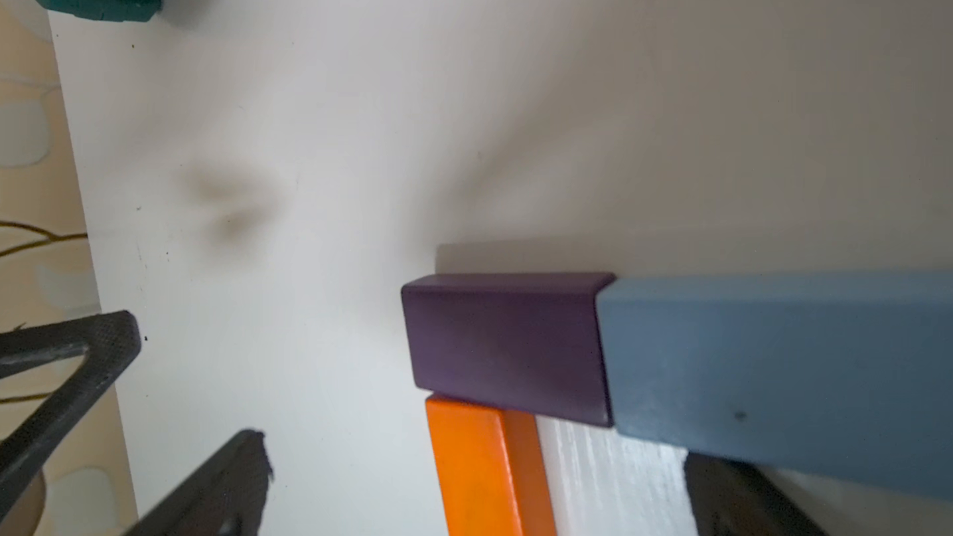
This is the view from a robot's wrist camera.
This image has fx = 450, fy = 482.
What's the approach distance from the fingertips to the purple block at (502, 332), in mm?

25mm

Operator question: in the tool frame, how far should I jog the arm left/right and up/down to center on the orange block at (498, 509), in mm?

7mm right / 34mm down

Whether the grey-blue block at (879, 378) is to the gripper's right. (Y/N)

Y

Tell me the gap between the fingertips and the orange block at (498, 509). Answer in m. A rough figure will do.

0.04m

